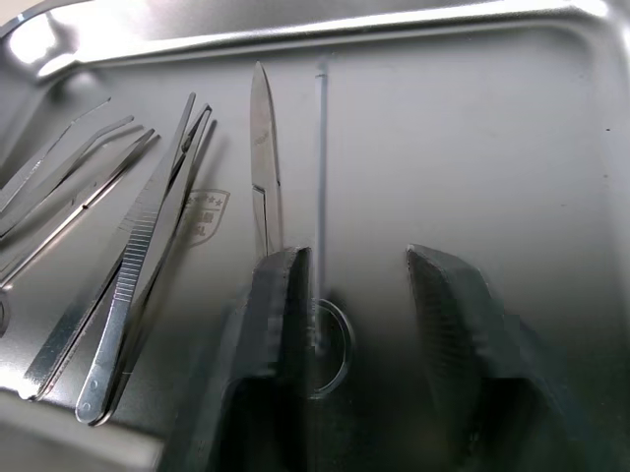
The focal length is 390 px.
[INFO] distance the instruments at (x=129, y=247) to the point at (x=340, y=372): 3.2 in
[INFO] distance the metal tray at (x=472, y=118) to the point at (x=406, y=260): 2.1 in
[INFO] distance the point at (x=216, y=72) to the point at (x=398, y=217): 4.1 in
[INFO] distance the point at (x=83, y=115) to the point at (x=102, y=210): 2.4 in
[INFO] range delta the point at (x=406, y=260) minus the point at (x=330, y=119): -1.2 in
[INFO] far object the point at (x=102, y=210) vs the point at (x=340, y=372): the point at (x=102, y=210)
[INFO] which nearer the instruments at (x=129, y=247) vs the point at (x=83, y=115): the instruments at (x=129, y=247)
